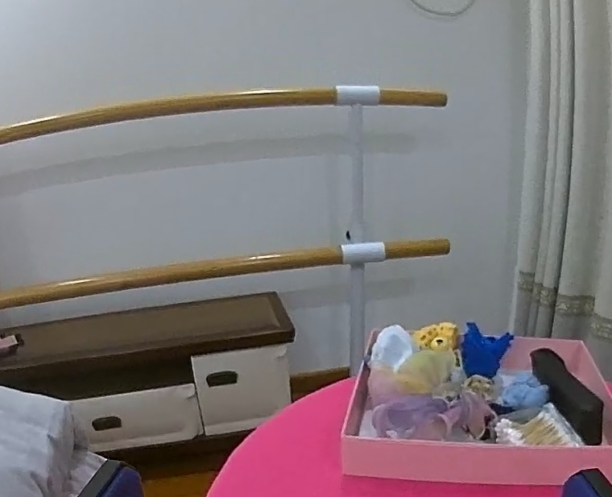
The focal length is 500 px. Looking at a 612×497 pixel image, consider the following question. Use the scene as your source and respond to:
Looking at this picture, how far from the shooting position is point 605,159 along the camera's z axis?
55.46 inches

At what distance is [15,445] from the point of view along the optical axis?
556 millimetres

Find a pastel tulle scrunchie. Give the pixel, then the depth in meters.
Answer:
(420, 408), 0.462 meters

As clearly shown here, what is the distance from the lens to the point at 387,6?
1638mm

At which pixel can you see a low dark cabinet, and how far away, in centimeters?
(155,360), 145.3 centimeters

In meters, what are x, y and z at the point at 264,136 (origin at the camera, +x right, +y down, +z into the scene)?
(-0.141, -0.376, 1.667)

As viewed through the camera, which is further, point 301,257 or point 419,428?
point 301,257

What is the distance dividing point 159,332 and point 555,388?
127.9 cm

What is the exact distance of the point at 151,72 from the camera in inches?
60.56

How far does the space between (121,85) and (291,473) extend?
4.704 ft

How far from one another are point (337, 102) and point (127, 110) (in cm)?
58.8

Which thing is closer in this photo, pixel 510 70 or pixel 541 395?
pixel 541 395

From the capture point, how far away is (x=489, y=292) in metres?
2.015

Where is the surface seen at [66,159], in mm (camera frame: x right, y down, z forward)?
(-796, -315, 1541)

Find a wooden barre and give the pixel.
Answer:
[186,106]

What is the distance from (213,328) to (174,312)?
21.6cm

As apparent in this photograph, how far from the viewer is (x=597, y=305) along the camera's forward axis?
1.412 meters

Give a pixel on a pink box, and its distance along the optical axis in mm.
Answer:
(477,461), 422 mm

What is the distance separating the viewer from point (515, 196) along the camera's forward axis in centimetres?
193.1

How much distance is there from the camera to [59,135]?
1515 millimetres

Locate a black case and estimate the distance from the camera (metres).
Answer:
(573,400), 0.453 metres

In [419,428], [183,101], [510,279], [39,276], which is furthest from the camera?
[510,279]
